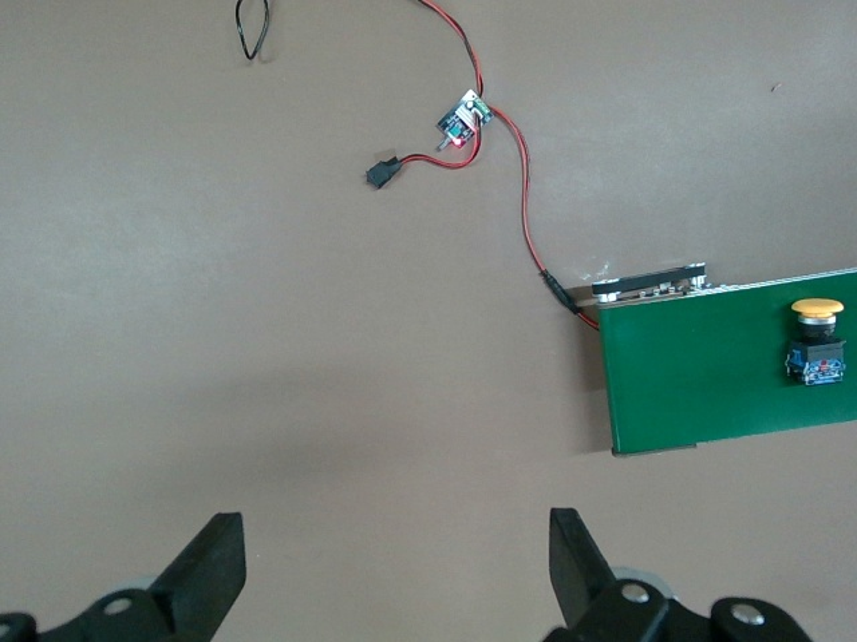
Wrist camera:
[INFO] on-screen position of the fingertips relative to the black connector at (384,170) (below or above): below
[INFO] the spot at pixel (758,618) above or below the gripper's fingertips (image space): below
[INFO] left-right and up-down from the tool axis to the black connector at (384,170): 4.1 centimetres to the left; 19.3 centimetres up
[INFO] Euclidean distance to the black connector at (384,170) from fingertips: 44.5 centimetres
